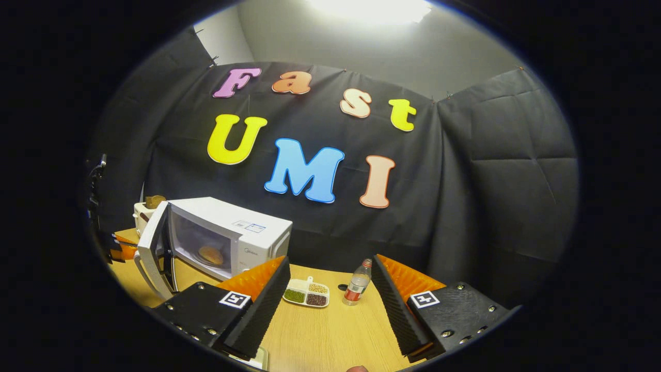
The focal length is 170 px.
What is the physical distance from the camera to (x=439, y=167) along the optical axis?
78.7cm

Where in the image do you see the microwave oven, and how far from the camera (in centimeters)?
(232, 240), 34.8 centimeters

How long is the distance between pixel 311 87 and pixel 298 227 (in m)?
0.913

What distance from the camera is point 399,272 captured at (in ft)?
0.352

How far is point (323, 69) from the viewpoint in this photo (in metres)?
0.826

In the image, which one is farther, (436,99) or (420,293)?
(436,99)

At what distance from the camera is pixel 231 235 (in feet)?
1.206

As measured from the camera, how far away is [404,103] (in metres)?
0.847

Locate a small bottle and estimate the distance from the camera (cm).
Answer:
[356, 283], 45.2 cm

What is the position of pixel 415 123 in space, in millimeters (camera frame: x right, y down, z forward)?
(518, -459, 838)

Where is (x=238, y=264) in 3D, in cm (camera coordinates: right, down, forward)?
(-24.2, 22.2, 34.1)

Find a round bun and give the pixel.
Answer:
(210, 254)

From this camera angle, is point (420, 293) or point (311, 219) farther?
point (311, 219)

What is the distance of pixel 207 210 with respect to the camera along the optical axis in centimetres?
45.4

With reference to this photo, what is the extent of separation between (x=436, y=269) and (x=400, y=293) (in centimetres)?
78.2

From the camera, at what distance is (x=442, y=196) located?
0.707 m

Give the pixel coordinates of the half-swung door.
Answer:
[155, 248]

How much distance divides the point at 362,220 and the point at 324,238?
0.725 feet

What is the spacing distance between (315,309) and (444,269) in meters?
0.608

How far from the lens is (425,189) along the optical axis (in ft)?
2.629
